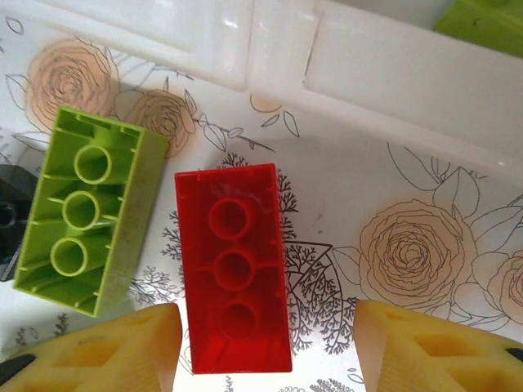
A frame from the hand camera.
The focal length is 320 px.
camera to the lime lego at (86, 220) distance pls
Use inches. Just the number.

4.3

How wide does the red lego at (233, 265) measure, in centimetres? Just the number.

3.2

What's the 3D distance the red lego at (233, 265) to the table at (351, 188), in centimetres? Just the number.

5.0

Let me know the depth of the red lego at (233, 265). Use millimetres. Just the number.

104

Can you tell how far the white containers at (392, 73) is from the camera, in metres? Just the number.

0.074

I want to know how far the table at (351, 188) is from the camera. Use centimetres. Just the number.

11.6

